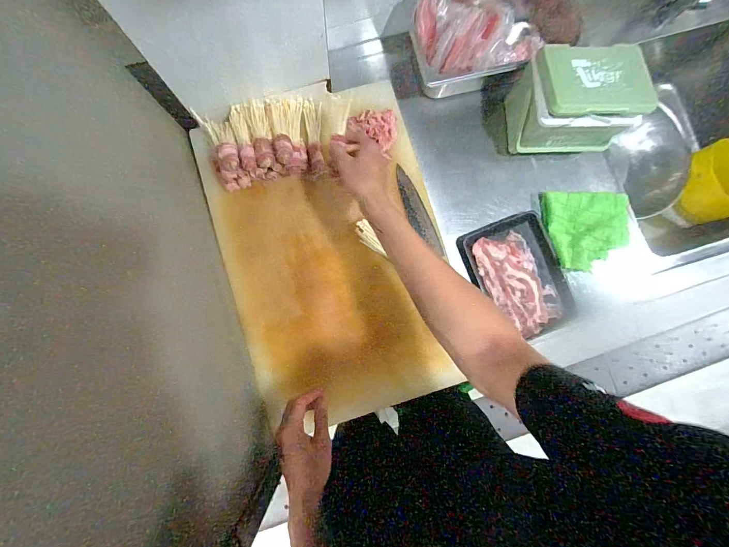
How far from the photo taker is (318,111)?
0.657 m

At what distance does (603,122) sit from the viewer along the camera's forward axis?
1.818 feet

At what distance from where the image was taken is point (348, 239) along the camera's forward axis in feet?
2.070

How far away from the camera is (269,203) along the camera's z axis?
632 millimetres

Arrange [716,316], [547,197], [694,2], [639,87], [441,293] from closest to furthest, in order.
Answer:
[441,293], [639,87], [547,197], [694,2], [716,316]

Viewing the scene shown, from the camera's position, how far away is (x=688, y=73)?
39.96 inches

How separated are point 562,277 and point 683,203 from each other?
2.292 feet

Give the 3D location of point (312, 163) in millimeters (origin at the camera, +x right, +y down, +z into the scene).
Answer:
(-96, -200, 627)

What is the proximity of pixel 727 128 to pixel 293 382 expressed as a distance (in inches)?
52.46

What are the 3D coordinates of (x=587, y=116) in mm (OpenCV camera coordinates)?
(355, -250, 548)

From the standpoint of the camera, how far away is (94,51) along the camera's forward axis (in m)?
0.412

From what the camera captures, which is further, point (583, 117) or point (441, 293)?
point (583, 117)

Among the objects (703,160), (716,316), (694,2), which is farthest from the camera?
(716,316)

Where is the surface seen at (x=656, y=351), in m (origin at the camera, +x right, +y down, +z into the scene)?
(1.210, 0.323, 1.427)

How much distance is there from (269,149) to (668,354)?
5.803 feet

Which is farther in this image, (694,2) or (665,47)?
(665,47)

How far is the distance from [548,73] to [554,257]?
12.33 inches

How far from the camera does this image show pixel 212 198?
2.034ft

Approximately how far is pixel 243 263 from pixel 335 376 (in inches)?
10.27

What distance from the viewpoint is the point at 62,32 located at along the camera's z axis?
0.372 meters

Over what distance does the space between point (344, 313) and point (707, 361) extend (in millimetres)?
1755

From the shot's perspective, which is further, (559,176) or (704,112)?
(704,112)

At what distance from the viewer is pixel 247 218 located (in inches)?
24.83
